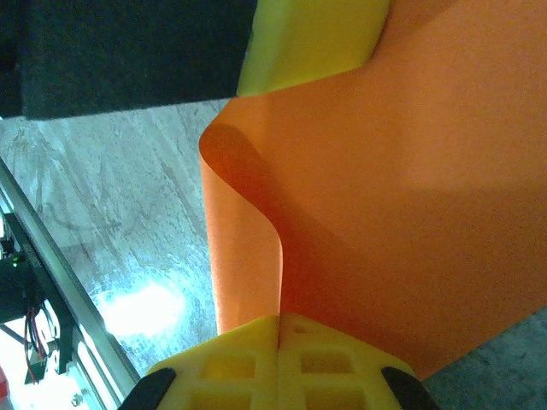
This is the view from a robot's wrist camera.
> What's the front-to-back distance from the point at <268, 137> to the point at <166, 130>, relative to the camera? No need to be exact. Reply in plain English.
Roughly 41 mm.
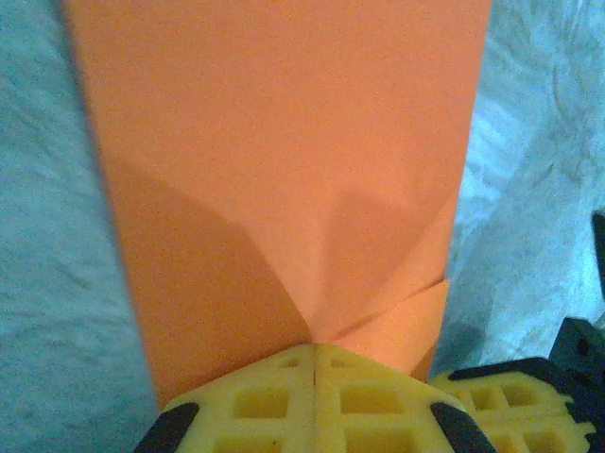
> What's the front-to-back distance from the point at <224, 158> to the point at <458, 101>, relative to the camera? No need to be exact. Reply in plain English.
Roughly 43 mm.
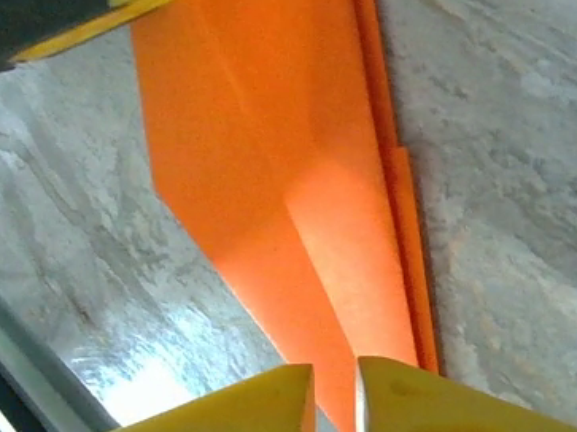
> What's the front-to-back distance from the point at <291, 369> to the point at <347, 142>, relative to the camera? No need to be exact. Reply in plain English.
Roughly 46 mm.
